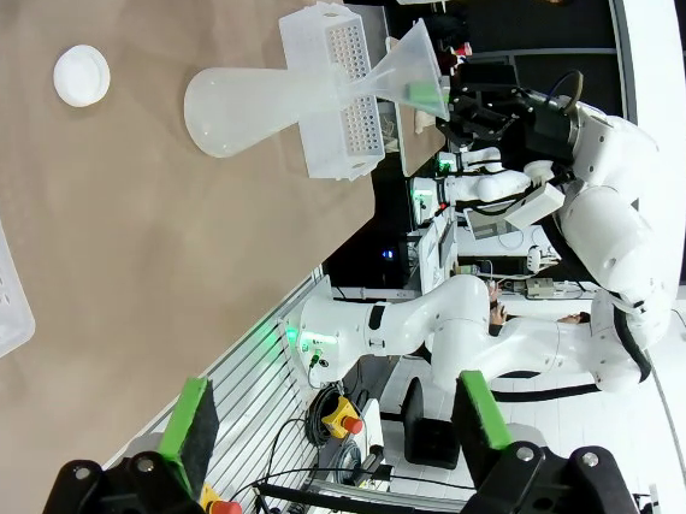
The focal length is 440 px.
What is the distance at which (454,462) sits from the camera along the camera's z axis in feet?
8.63

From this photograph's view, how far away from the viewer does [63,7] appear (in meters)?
0.27

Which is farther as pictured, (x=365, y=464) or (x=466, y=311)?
(x=365, y=464)

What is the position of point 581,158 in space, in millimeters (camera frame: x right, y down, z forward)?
(246, -103, 396)

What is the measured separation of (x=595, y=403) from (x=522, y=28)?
13.185 ft

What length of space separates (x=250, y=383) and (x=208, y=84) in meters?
0.54

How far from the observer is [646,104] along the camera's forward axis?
12.079 ft

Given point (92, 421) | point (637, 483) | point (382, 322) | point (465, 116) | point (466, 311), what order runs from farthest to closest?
point (637, 483)
point (382, 322)
point (466, 311)
point (465, 116)
point (92, 421)

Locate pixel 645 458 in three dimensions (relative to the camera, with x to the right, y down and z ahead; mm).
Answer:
(2145, 1401, 2311)

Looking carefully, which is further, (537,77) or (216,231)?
(537,77)

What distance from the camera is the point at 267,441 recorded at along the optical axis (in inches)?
31.44

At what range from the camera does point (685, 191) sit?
3.78 m

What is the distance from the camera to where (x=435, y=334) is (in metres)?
0.81

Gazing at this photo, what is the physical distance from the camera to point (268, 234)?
58.6cm

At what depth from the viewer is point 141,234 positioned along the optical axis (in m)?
0.38

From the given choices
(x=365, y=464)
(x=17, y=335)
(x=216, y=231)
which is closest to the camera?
(x=17, y=335)

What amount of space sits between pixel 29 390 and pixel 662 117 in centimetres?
526.3

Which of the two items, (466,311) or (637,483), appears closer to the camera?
(466,311)

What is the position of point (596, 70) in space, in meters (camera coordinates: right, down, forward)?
(2.890, -2.137, 4.074)

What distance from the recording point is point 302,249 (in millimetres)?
673

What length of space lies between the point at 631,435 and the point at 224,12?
349.3 cm

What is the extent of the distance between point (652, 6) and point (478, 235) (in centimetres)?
346.1

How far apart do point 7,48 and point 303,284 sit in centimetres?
75.8
